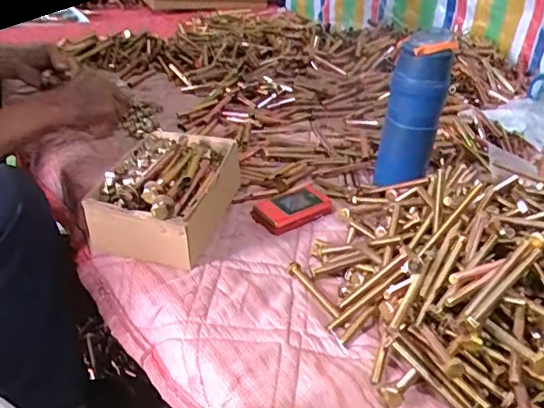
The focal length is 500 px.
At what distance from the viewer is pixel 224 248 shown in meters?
0.62

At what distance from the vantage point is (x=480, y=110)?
97.1cm

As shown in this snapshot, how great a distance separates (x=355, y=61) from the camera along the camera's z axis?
3.588 ft

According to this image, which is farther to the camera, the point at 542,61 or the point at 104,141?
the point at 542,61

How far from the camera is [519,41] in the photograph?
1.12 meters

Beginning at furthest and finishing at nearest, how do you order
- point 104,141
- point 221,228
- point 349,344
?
point 104,141 > point 221,228 > point 349,344

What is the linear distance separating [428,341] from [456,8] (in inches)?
41.20

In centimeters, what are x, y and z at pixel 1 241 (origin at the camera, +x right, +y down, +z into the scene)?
(-32.7, 4.6, 60.8)

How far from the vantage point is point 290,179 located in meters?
0.76

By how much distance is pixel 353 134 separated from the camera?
0.94 metres

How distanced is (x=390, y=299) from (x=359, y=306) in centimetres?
3.9

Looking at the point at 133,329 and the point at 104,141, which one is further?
the point at 104,141

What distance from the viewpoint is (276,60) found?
1079 mm

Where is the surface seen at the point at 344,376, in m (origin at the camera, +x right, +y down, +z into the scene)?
(0.066, 0.159, 0.461)

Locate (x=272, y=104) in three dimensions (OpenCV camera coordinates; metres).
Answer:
(0.000, -0.189, 0.956)

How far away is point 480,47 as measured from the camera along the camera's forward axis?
112.2cm

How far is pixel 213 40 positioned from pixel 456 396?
1050mm

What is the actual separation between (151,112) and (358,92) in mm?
411

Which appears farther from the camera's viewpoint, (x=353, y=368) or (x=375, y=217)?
(x=375, y=217)

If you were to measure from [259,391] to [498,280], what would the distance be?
24.0 cm

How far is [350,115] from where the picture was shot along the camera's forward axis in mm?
977

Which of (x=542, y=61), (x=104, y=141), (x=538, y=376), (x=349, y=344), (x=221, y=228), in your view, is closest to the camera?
(x=538, y=376)

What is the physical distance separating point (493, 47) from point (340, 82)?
15.40 inches
